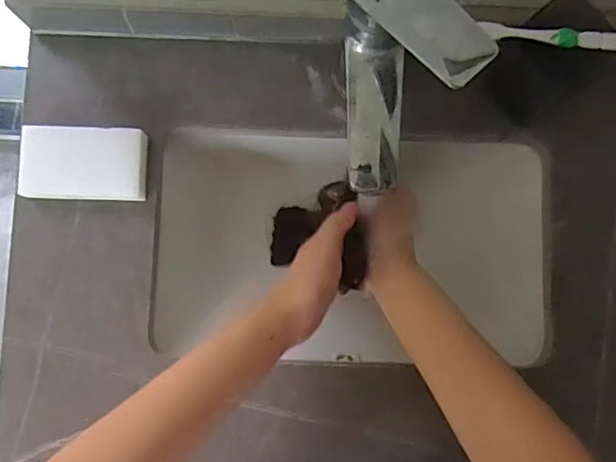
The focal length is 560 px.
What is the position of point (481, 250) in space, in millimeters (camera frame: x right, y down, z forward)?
(191, 22, 609)

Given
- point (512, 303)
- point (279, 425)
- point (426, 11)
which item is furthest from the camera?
point (512, 303)

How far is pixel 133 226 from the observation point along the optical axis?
19.58 inches

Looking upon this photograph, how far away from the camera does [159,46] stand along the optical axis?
50.6 centimetres

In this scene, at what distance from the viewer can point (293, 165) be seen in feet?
1.997

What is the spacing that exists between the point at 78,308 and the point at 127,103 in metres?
0.188

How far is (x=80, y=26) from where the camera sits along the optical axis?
49.2 centimetres

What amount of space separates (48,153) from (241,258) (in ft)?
0.710

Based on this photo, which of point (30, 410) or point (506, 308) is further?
point (506, 308)

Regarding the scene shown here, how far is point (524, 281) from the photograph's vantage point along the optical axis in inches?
21.72

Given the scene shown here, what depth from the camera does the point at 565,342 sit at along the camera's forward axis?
0.494 meters

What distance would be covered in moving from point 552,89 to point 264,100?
10.55 inches

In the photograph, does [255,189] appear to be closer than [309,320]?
No

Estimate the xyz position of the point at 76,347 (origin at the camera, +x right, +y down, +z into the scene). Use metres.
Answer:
(-0.202, 0.102, 0.492)

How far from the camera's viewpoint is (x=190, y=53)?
1.670 feet

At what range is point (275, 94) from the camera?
51.0 centimetres

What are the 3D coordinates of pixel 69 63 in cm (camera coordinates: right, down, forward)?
(-21.4, -15.0, 50.3)

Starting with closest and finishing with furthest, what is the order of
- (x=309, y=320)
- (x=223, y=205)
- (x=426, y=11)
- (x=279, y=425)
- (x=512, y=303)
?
1. (x=426, y=11)
2. (x=309, y=320)
3. (x=279, y=425)
4. (x=512, y=303)
5. (x=223, y=205)

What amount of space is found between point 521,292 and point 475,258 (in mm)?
72

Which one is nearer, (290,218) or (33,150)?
(33,150)

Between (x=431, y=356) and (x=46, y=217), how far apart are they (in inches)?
13.69

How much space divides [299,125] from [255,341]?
0.224 meters

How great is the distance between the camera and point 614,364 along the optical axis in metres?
0.485
